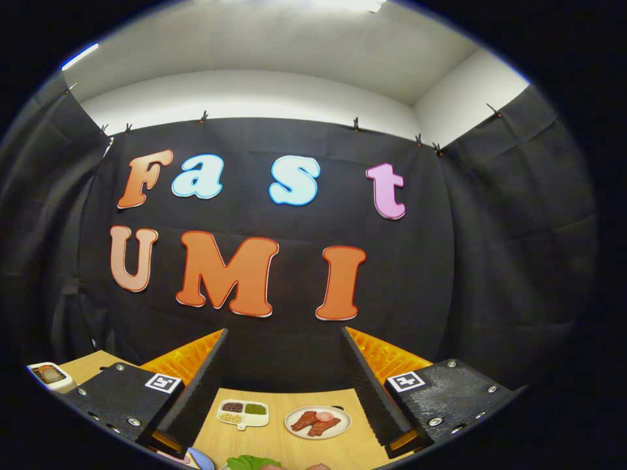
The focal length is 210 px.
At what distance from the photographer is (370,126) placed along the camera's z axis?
1883 mm

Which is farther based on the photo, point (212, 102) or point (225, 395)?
point (212, 102)

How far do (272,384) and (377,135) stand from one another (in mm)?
1600

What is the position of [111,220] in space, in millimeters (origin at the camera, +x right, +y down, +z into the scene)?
(-972, -96, 693)

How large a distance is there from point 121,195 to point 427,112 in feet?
10.361

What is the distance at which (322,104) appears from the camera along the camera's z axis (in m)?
1.851

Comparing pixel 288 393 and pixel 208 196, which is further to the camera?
pixel 208 196

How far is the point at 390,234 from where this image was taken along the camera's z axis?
878 mm

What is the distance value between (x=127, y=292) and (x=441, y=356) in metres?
1.451

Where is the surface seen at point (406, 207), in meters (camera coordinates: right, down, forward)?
(0.449, -0.154, 0.957)

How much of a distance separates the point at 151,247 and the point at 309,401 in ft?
2.986

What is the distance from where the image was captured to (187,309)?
64.4 centimetres

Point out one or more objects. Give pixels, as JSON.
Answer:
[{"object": "counter", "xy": [283, 441]}, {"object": "brown slice", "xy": [49, 375]}]

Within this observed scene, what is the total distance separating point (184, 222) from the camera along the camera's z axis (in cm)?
74.3

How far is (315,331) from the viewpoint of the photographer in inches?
27.28

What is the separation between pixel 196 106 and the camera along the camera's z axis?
1.512 m

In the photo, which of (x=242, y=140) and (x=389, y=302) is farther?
(x=242, y=140)

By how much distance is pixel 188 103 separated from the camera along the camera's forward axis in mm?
1512
